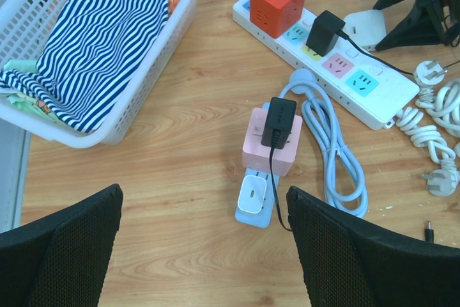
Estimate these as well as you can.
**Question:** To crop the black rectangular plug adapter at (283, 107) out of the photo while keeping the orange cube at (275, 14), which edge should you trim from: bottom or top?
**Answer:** Bottom.

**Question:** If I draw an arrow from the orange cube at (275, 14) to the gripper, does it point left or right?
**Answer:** Left.

